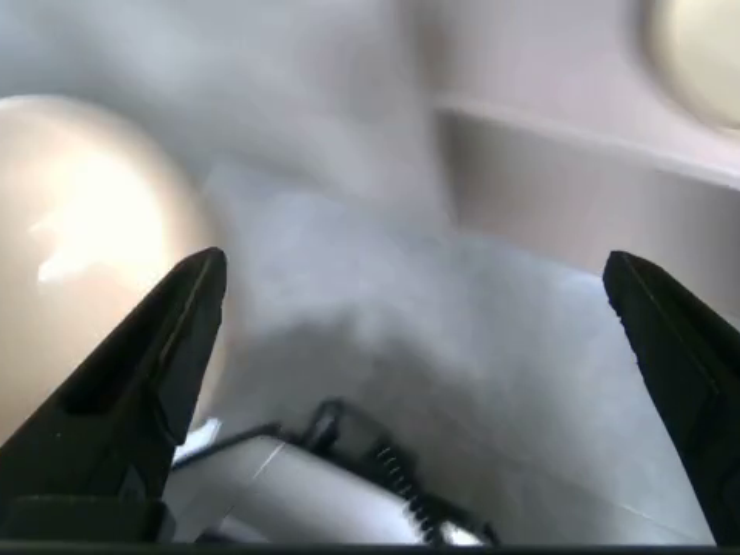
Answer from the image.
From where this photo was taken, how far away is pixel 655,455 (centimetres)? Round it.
63 cm
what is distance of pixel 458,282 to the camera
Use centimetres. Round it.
72 cm
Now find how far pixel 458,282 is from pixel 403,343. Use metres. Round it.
0.12 m
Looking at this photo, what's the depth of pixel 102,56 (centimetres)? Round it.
44 cm
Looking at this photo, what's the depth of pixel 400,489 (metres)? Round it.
0.46 m
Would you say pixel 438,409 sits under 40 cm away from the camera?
no
